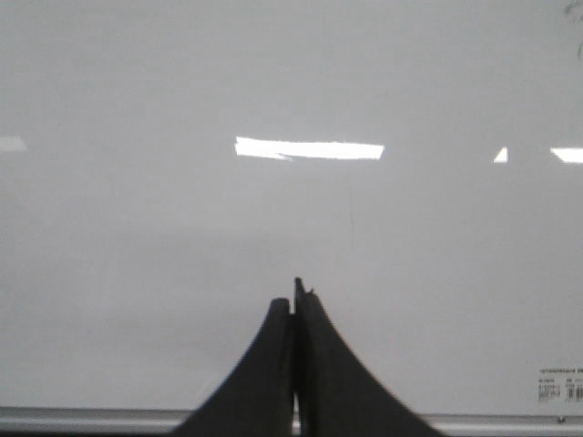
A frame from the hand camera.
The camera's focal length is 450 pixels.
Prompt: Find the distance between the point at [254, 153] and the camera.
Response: about 34.9cm

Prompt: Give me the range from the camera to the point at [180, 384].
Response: about 36.1cm

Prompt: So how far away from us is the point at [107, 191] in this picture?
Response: about 34.7cm

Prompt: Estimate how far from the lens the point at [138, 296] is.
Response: about 35.3cm

